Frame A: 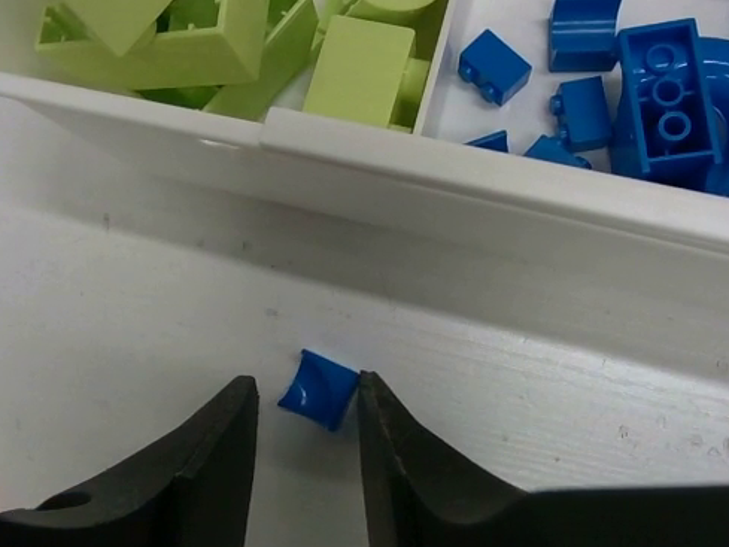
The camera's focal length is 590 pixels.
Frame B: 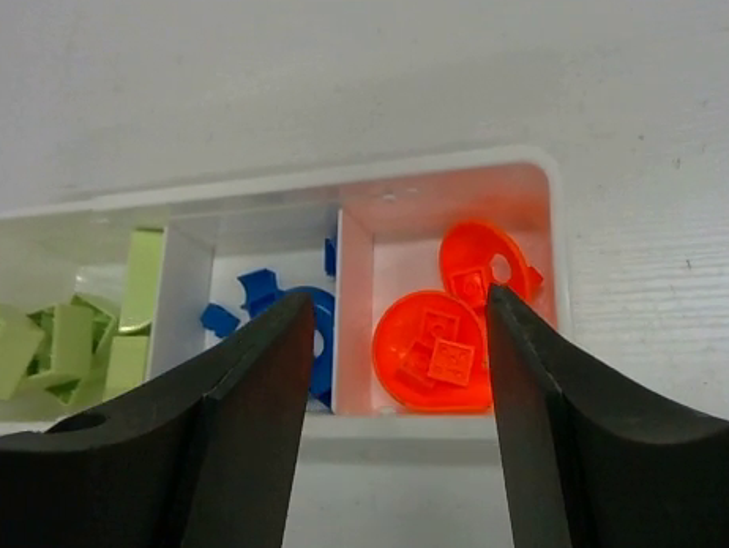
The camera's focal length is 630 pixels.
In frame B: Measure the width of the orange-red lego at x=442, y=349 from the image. 0.016 meters
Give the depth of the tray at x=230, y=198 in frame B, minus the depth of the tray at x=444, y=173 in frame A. 0.160 meters
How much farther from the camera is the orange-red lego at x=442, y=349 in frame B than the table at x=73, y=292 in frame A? 0.077 meters
